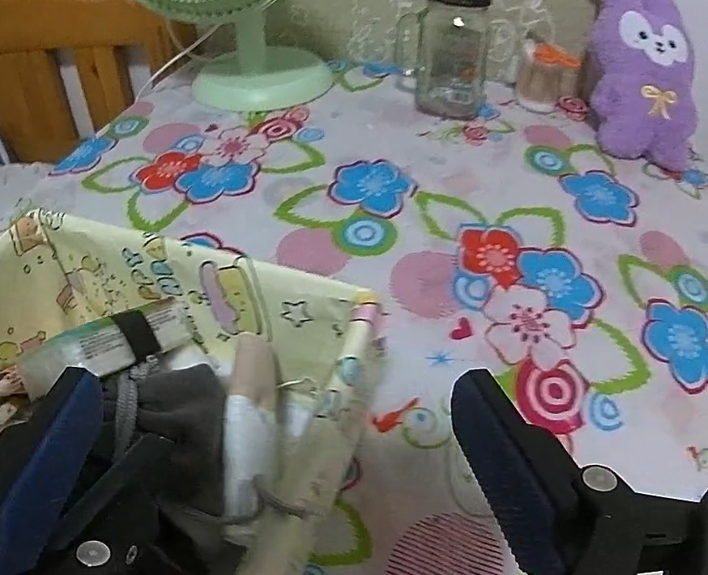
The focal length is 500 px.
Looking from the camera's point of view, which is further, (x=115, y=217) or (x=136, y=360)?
(x=115, y=217)

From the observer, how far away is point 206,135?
0.482 metres

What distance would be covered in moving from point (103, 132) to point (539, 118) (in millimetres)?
504

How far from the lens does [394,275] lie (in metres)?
0.350

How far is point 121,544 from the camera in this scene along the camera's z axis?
84 mm

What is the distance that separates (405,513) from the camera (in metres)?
0.233

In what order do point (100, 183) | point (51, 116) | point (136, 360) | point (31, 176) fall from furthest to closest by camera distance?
point (51, 116) > point (31, 176) > point (100, 183) > point (136, 360)

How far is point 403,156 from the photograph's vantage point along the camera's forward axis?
0.459m

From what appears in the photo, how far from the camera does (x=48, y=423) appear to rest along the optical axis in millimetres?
83

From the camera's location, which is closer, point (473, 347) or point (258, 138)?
point (473, 347)

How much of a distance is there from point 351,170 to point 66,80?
650 millimetres

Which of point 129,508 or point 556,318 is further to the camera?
point 556,318

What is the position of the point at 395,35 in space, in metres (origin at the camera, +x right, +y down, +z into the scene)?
(0.064, -0.329, 0.599)

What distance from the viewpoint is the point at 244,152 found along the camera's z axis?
1.502 feet

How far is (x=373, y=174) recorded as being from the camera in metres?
0.435

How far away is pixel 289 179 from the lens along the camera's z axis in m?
0.427

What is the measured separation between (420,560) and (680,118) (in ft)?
1.641

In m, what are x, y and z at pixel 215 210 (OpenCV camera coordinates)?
(-0.113, -0.063, 0.394)

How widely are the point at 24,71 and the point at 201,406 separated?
870 mm

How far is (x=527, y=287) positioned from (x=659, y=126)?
285 mm

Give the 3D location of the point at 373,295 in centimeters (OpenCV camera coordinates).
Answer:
(0.8, 0.3, 20.1)

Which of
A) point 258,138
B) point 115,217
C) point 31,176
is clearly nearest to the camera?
point 115,217

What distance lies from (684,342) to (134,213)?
1.476ft
